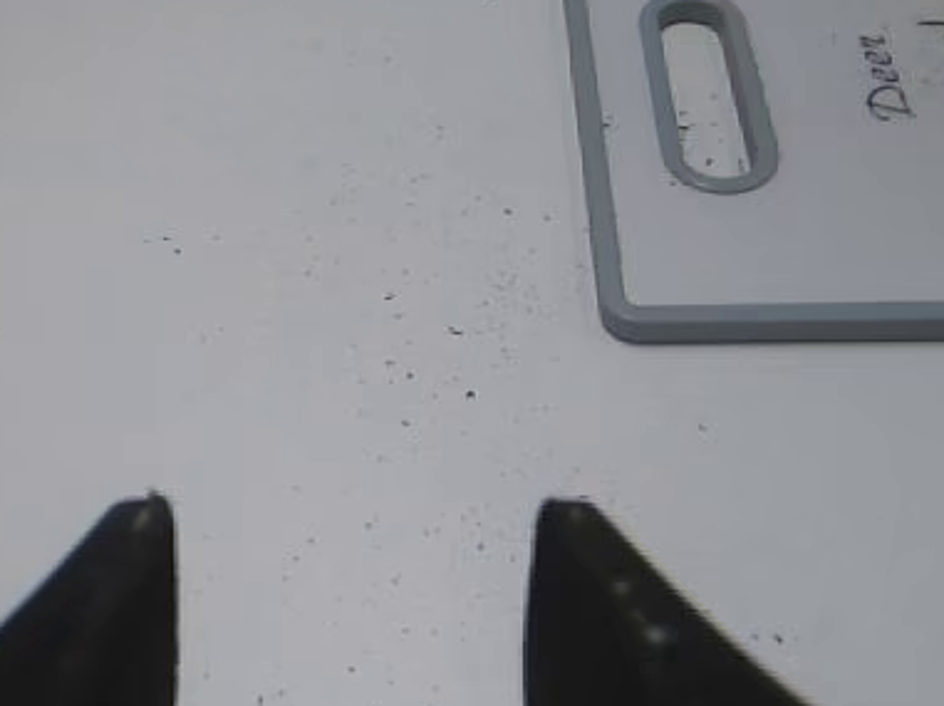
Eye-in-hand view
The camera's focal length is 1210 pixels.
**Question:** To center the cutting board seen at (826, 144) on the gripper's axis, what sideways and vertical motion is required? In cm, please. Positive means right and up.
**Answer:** [17.3, -3.9]

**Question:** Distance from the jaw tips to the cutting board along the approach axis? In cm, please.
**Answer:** 32.4

